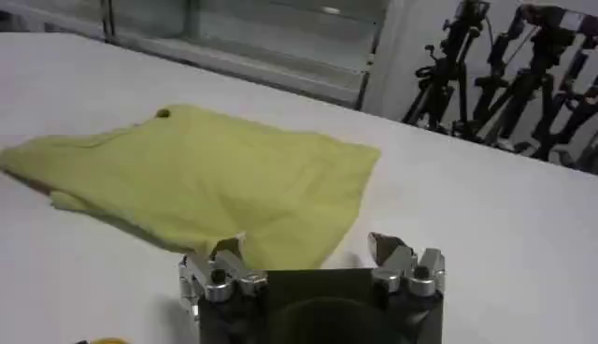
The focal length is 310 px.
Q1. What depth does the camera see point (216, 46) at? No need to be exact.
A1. 112 centimetres

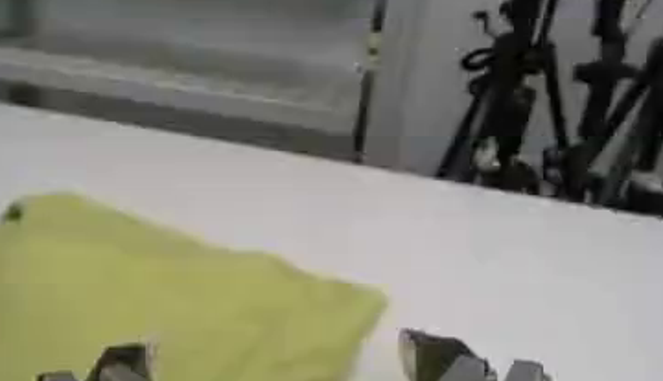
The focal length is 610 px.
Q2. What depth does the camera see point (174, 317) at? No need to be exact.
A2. 34 centimetres

